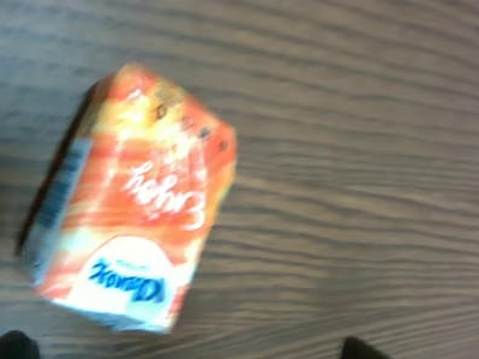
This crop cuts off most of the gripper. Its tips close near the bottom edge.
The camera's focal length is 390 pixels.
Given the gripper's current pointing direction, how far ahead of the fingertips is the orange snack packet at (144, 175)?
4.5 cm
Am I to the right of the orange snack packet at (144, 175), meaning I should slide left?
yes
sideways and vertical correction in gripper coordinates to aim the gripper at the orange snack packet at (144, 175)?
left: 1.2 cm; up: 3.0 cm
